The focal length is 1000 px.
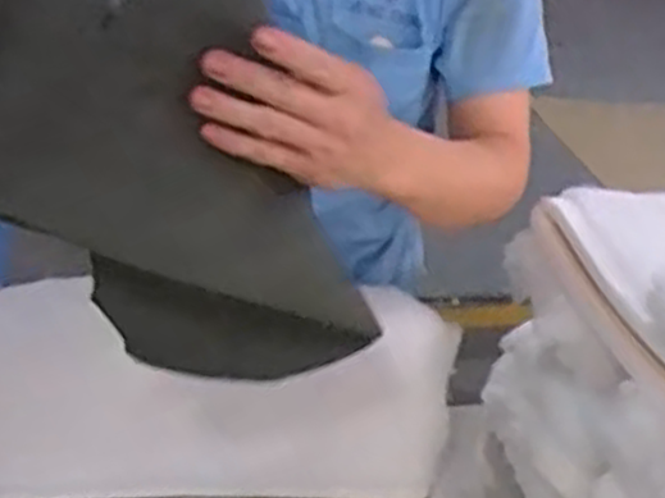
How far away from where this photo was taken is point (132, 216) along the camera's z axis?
25.46 inches

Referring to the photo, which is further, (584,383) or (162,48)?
(584,383)

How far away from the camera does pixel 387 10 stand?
93.9 centimetres

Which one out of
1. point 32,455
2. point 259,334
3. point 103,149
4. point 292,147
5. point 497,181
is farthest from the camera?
point 32,455

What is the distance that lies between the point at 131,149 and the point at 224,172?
0.245ft

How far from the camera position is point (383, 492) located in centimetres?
100.7

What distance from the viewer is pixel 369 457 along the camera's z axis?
0.992 metres

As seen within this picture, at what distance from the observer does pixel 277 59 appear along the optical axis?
2.050 ft

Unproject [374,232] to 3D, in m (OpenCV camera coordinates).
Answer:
(0.043, -0.017, 1.015)

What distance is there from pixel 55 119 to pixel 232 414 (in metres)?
0.452

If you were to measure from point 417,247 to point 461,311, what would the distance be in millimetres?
1868

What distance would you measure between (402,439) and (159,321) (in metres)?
0.355

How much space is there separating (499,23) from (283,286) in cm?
37.6

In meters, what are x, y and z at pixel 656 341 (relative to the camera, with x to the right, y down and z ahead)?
(0.248, 0.070, 0.749)

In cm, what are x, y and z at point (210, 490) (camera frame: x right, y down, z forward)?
(-12.2, 24.3, 99.3)

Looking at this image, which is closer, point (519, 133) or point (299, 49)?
point (299, 49)

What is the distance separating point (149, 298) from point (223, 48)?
0.180m

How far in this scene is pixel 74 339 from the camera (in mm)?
921

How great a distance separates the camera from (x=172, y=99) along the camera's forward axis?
0.628 metres

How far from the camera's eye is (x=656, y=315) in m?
0.750

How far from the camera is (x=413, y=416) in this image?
38.42 inches

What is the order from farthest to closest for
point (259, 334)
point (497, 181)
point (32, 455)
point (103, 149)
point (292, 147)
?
point (32, 455) > point (497, 181) > point (259, 334) > point (292, 147) > point (103, 149)
